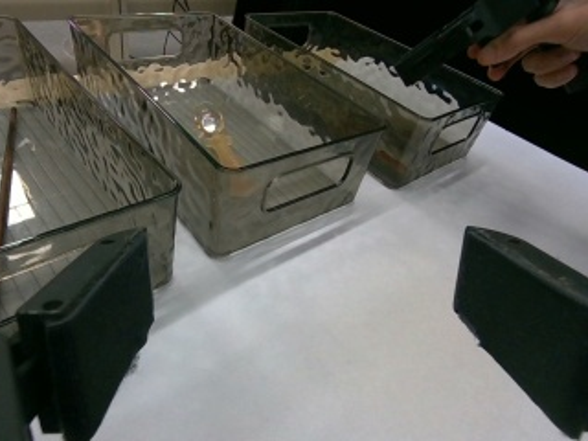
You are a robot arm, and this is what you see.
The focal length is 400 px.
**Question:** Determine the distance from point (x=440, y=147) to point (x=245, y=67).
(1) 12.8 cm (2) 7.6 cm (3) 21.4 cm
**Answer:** 3

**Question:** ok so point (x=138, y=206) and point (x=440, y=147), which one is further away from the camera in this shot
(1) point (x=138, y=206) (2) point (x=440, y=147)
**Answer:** 2

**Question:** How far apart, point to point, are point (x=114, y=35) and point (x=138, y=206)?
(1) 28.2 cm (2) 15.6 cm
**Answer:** 1

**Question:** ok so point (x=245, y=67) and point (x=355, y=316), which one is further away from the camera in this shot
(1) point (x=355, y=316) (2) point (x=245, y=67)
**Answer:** 2

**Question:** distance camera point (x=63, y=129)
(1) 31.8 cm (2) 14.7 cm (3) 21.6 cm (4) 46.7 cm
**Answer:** 1

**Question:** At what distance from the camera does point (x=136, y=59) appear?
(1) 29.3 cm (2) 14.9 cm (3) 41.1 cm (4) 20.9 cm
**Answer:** 3

